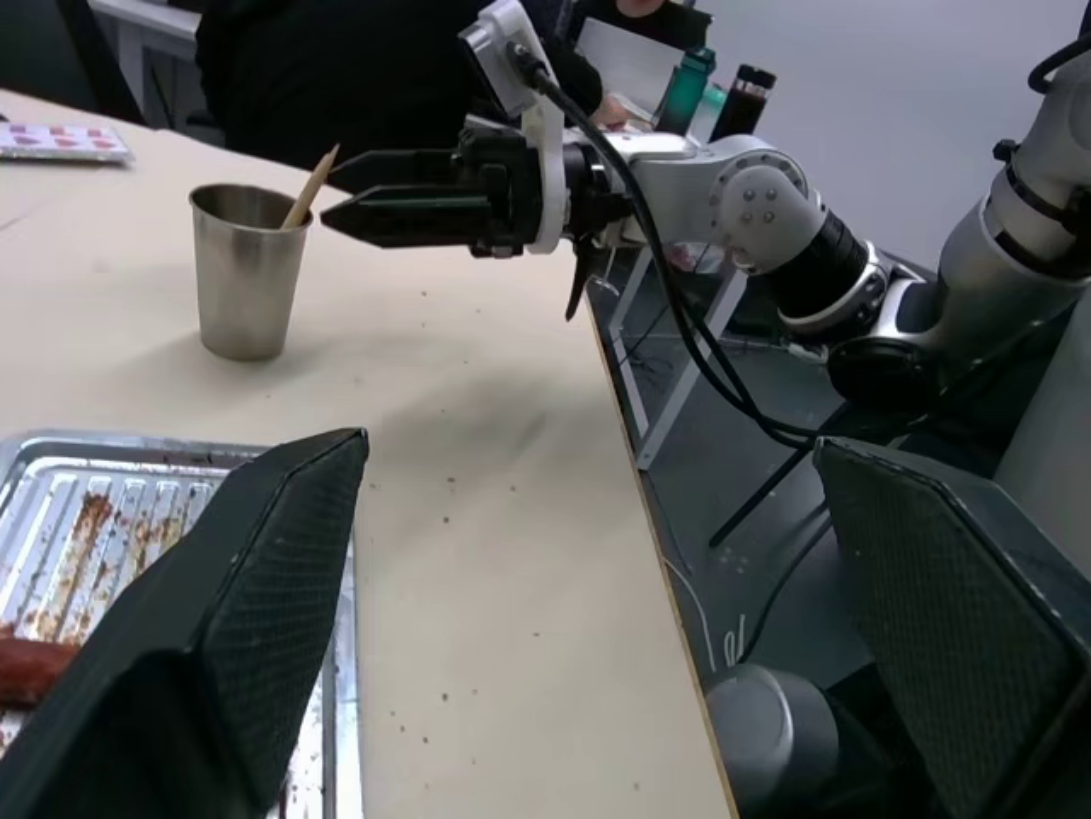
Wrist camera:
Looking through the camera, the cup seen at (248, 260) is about 35cm away.
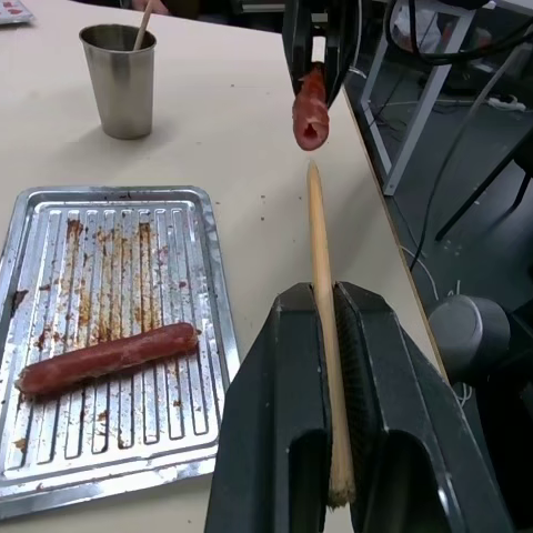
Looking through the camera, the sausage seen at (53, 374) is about 22cm away.
